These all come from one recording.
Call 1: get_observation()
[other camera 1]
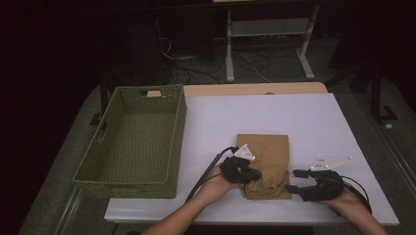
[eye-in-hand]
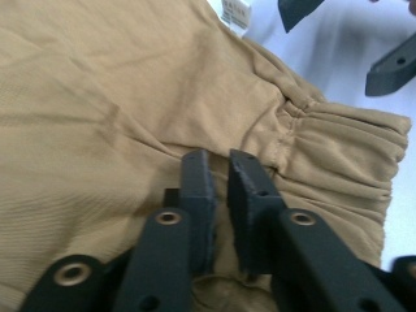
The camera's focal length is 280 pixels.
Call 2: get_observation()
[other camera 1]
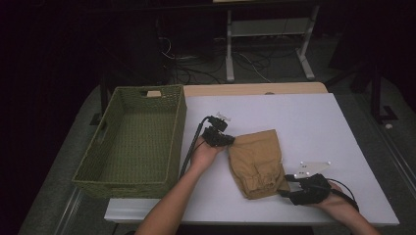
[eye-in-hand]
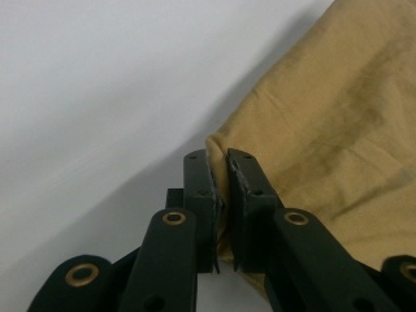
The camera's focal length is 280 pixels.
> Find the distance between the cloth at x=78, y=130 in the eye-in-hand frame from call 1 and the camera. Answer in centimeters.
10.6 centimetres
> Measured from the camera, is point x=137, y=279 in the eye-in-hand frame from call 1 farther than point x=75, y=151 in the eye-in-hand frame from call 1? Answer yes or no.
no
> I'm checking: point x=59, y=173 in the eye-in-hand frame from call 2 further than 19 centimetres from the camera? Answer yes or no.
no
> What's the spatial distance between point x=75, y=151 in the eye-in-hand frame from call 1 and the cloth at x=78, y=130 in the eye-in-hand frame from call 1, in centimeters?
0.9 centimetres
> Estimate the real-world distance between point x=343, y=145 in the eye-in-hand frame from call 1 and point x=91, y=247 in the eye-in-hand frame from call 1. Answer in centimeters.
10.1 centimetres
